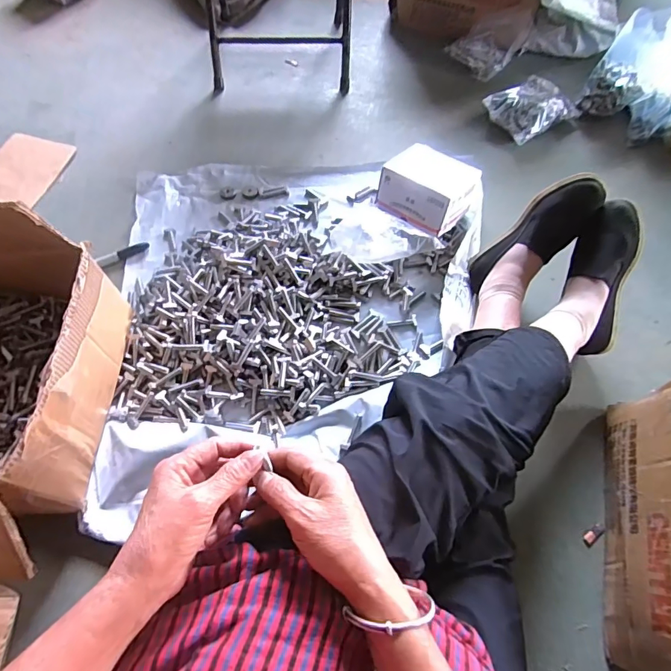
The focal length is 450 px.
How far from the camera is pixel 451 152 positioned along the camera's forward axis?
3.306ft

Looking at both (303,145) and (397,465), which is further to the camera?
(303,145)

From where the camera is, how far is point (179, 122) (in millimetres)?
1032

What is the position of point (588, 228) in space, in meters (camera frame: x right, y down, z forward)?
(0.405, -0.171, 0.715)

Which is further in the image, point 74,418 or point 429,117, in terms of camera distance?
point 429,117

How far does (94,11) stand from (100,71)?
29.3cm

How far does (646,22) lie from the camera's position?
0.931 meters

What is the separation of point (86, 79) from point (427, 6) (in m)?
0.880

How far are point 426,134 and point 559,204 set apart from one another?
0.467 m

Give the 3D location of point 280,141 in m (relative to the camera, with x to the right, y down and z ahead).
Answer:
(-0.120, -0.429, 0.986)

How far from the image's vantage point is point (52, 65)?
1138 millimetres

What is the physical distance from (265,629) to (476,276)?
0.651 metres

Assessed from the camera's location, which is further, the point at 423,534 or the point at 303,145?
the point at 303,145

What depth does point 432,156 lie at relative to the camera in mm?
859

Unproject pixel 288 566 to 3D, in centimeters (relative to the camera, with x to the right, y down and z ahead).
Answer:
(-3.5, 17.3, 33.5)

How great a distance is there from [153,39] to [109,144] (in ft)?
1.254

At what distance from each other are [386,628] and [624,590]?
440 millimetres

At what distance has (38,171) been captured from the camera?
954 millimetres

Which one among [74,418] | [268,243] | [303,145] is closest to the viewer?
[74,418]

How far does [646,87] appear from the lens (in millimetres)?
1005

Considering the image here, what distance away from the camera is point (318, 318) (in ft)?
2.525

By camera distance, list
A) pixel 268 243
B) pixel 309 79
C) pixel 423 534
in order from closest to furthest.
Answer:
pixel 423 534, pixel 268 243, pixel 309 79

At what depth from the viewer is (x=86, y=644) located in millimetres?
267
